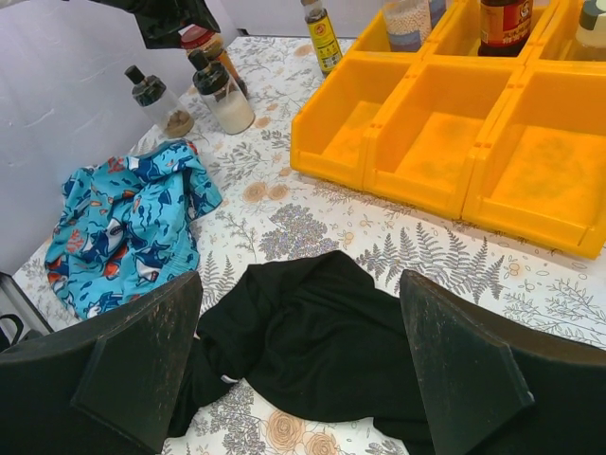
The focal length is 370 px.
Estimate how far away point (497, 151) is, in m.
0.375
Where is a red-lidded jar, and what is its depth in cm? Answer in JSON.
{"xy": [201, 38], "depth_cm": 60.4}
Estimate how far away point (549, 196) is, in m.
0.392
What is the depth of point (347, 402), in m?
0.343
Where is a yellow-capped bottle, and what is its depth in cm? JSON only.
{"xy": [327, 46], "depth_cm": 60.5}
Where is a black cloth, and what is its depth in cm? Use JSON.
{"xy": [304, 327], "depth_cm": 38.3}
